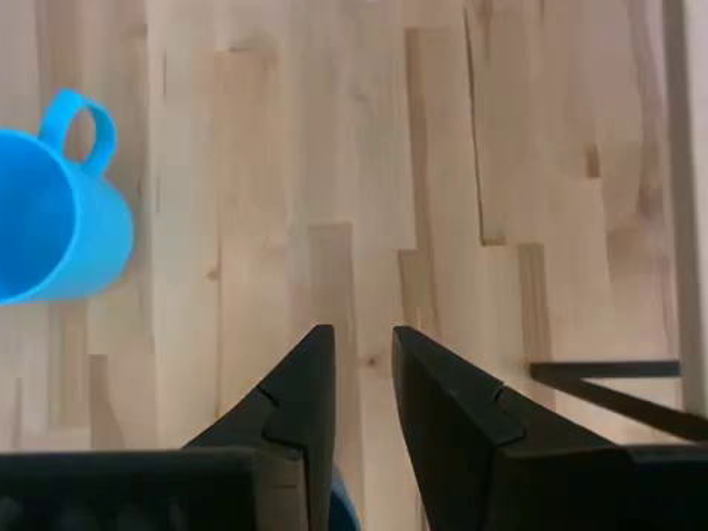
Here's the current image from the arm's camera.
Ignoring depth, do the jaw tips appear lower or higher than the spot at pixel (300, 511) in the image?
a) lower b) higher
b)

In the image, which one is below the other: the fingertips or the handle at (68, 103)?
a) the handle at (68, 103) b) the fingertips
b)

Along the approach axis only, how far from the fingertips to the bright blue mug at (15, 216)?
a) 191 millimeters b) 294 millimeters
a)

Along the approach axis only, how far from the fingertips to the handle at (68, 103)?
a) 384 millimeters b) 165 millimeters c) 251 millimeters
b)

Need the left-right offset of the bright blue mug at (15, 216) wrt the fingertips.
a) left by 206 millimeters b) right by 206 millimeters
a)

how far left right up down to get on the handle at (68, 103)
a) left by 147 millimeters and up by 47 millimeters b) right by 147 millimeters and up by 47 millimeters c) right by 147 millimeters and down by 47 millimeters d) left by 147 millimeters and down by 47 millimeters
a)

